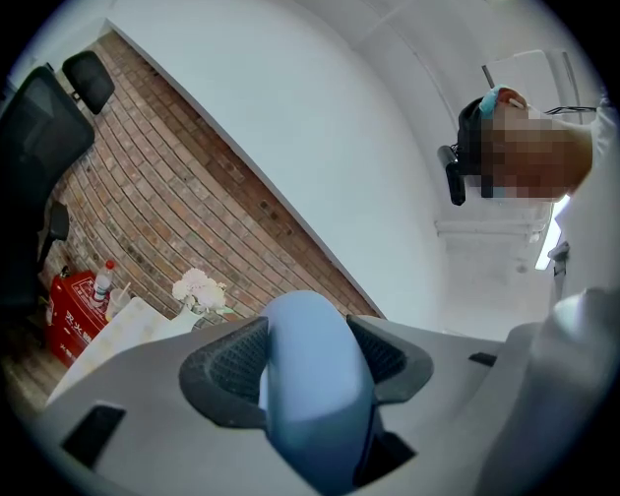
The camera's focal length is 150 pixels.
- i need the depth for the spot at pixel (245, 252)
a: 44.3 cm
b: 74.7 cm
- b
- What's the depth to the spot at pixel (426, 137)?
a: 82.7 cm
b: 117.9 cm
- b
- Work out which of the spot at pixel (415, 242) and the spot at pixel (373, 270) is closer to the camera.
a: the spot at pixel (415, 242)
b: the spot at pixel (373, 270)
- b
- How far does the camera sit from the spot at pixel (401, 224)?
a: 194.7 cm
b: 41.0 cm
c: 68.9 cm
d: 115.8 cm
- d
- What's the z-distance of the spot at pixel (244, 238) from the camera?
a: 73.9 cm
b: 152.2 cm
c: 106.1 cm
d: 51.5 cm
- a
- distance from the spot at pixel (297, 265) to the spot at pixel (373, 270)?
a: 54.2 cm
b: 273.4 cm
c: 93.0 cm
d: 159.4 cm
- a
- How far into the scene is the spot at pixel (297, 265), counting from the camera?
a: 185.5 cm
b: 377.9 cm
c: 769.9 cm
d: 91.0 cm
- d
- If you stretched a string from the spot at pixel (426, 137) straight to the spot at pixel (401, 224), how long would it be?
a: 72.1 cm
b: 117.8 cm
- b
